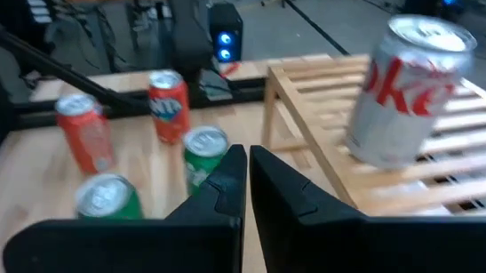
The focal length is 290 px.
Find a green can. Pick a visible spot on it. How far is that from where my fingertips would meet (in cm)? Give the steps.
Where the fingertips would meet: at (253, 159), depth ≈ 10.9 cm
Green can: at (107, 200), depth ≈ 29.4 cm
Forward = object depth − fingertip depth = 29.4 − 10.9 = 18.5 cm
Right of the fingertips ≈ -13.1 cm
Down from the fingertips ≈ 7.3 cm
Straight-line distance = √(forward² + right² + down²) = √(18.5² + (-13.1)² + 7.3²) = 23.8 cm
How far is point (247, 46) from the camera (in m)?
2.743
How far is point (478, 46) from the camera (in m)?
2.719
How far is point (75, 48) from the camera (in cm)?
258.8
